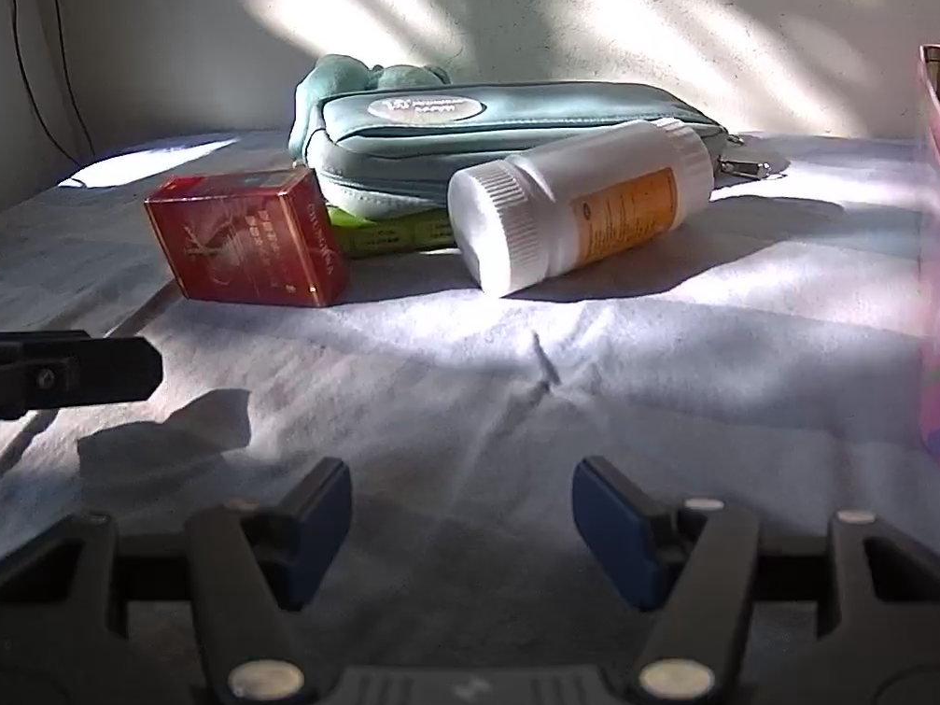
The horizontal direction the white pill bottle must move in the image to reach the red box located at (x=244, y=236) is left.
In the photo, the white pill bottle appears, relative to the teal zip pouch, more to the right.
